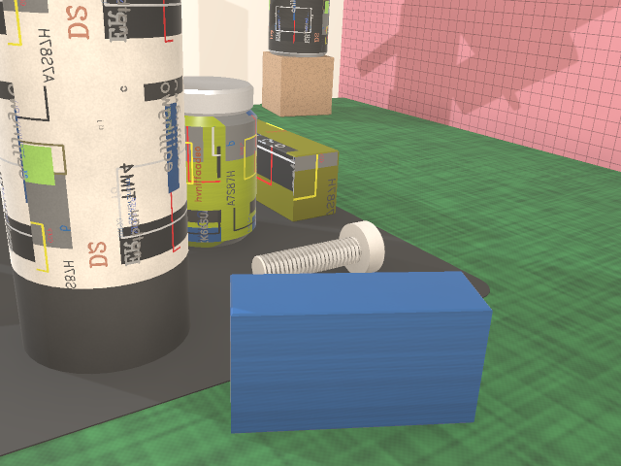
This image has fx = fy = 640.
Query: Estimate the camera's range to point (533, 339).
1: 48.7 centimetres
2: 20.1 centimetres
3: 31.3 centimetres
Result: 3
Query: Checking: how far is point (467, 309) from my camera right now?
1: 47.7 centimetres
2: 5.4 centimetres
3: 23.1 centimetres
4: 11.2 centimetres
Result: 3
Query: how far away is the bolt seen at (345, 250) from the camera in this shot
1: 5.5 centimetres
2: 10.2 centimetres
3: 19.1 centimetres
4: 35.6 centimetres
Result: 4
